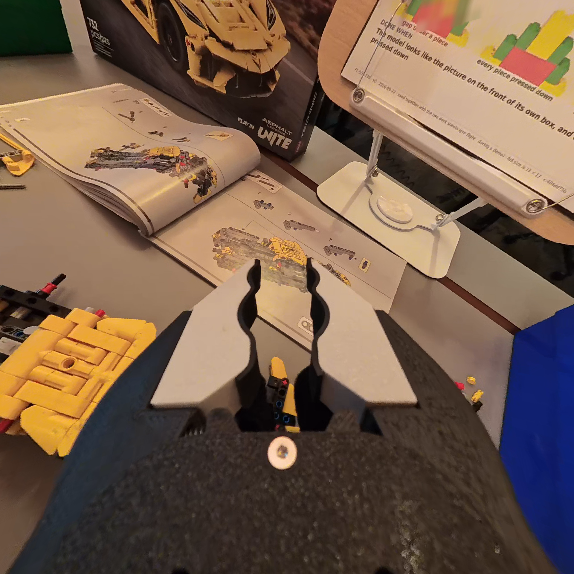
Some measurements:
From the viewpoint of this photo, the partly built yellow model at (71, 369) is 0.124 m away.
The distance separating the partly built yellow model at (71, 369) and the white stand at (394, 214) is roughly 0.402 m.
In the real scene, the spot at pixel (44, 58) and the spot at pixel (478, 485) are separated by 0.641 m, point to point.
In the depth comparison of the white stand at (394, 214) and the spot at pixel (275, 440), the closer one is the spot at pixel (275, 440).
The distance between the lens and the spot at pixel (285, 118) is 0.344 m.
